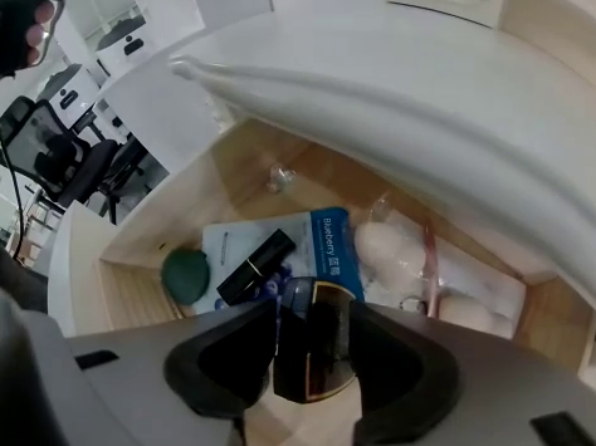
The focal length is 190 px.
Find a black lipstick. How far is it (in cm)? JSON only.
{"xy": [254, 264], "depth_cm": 14.4}
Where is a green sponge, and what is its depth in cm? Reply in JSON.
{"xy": [185, 273], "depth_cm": 15.2}
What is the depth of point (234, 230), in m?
0.17
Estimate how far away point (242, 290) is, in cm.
13.7
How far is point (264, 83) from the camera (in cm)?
7.7
